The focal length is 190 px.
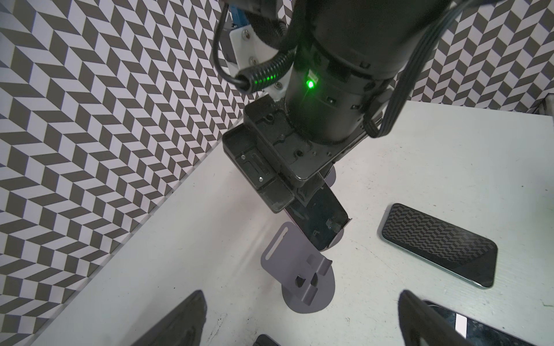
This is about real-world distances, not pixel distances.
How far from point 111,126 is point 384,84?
486mm

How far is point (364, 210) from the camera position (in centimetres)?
35.0

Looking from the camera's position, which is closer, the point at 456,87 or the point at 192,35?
the point at 192,35

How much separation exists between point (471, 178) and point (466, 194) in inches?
1.46

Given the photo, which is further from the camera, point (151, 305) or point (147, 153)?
point (147, 153)

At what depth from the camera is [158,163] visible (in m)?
0.458

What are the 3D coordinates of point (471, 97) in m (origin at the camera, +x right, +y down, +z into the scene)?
(0.433, -0.217, 0.487)

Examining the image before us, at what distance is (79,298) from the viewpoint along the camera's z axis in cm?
35.7

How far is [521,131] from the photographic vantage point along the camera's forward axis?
0.382 meters

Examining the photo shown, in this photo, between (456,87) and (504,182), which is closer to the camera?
(504,182)

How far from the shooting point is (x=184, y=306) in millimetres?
79

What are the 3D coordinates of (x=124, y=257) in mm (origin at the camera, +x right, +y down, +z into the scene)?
(-351, 129, 390)

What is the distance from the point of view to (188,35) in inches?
17.28

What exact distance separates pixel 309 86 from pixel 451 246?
310 millimetres

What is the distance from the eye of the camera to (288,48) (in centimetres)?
10.2

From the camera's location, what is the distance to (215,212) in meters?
0.412

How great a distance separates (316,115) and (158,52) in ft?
1.535

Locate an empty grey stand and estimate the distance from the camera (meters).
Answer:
[295, 270], 0.237 meters
